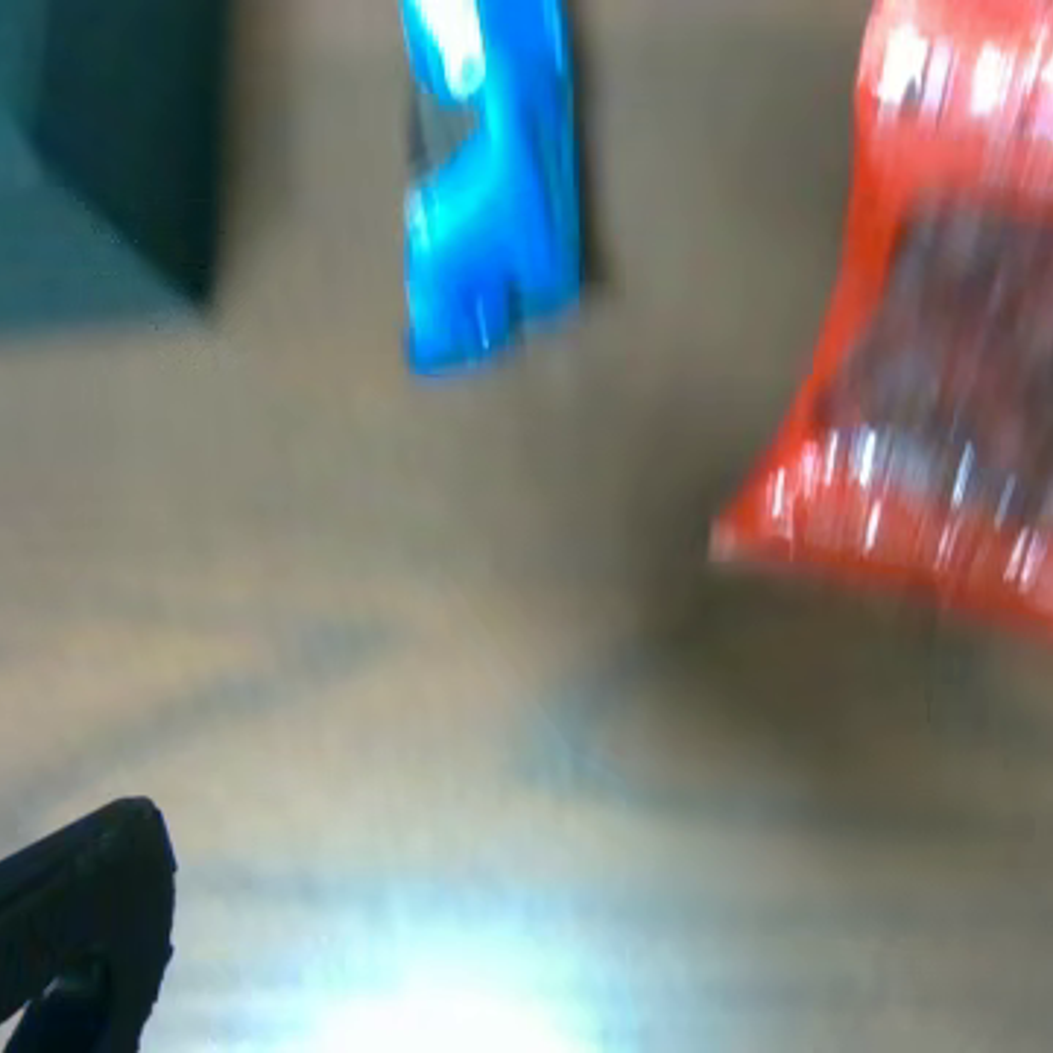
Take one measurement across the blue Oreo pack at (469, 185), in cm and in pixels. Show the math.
Physical size ≈ 4.1 cm
Opposite edges: (410, 187), (576, 183)
Size in the image = √((576 − 410)² + (187 − 183)²) = 166 px
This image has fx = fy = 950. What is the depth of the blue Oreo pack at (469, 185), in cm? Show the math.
Depth = focal length × physical size ÷ size in the image = 950 × 4.1 ÷ 166 = 23.5 cm
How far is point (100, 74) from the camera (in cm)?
22.6
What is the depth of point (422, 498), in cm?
24.7
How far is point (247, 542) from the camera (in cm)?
24.8
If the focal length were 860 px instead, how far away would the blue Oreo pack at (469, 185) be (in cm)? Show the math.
Depth = focal length × physical size ÷ size in the image = 860 × 4.1 ÷ 166 = 21.2 cm
